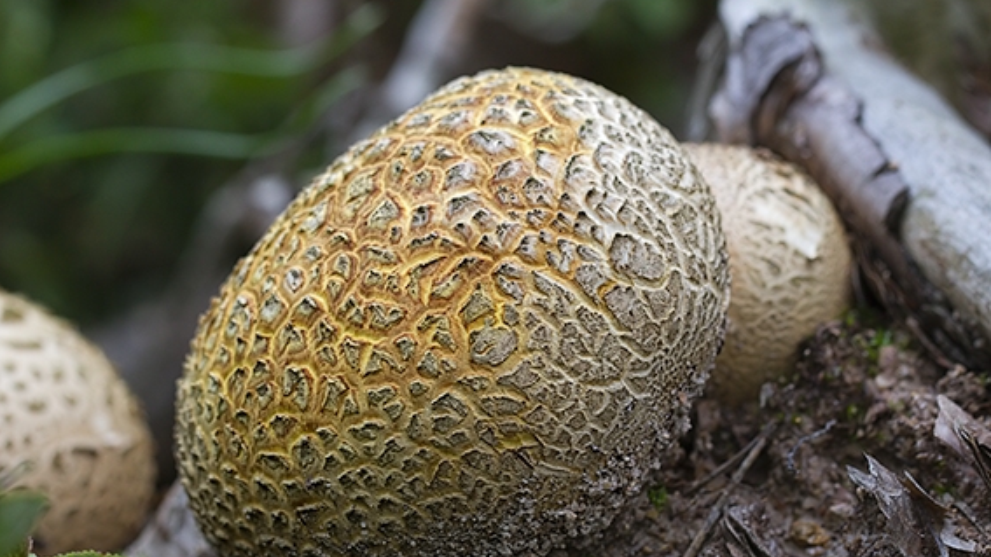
[request] depth of the large puffball mushroom @ column 455, row 346
[cm]
[reply] 20.9
[request] width of the large puffball mushroom @ column 455, row 346? [cm]
[reply] 5.4
